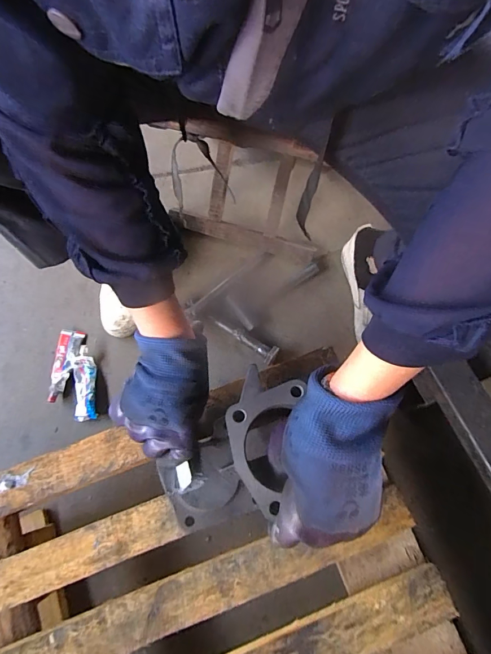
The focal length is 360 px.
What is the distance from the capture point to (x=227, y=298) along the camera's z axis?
0.645 metres

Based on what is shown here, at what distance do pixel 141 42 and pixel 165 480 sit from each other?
0.396 m

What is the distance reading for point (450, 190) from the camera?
0.735 ft

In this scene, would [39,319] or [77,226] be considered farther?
[39,319]

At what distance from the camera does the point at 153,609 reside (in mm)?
390

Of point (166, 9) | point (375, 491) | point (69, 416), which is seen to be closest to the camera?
point (166, 9)

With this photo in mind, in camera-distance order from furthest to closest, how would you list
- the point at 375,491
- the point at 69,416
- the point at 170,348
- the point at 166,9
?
1. the point at 69,416
2. the point at 170,348
3. the point at 375,491
4. the point at 166,9

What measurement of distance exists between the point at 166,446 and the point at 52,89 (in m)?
0.310

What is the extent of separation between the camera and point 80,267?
13.28 inches

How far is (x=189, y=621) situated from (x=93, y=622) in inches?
4.02

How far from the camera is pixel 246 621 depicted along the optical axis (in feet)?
1.666

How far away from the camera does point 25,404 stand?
60.6 centimetres

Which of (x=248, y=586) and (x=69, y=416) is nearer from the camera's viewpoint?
(x=248, y=586)

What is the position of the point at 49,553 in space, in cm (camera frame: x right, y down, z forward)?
(-22.0, 25.5, 40.8)

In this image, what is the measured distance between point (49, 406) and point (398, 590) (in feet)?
1.815

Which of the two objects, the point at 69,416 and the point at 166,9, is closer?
the point at 166,9

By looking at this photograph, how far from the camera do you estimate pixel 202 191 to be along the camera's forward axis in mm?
770

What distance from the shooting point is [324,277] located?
2.173ft

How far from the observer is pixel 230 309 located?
0.637 metres

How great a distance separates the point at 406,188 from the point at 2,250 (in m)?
0.709

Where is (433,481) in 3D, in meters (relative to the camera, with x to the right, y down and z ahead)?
(0.330, 0.271, 0.641)

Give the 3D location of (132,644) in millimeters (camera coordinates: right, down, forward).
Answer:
(-118, 332, 381)

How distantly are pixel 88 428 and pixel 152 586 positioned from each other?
0.269 m
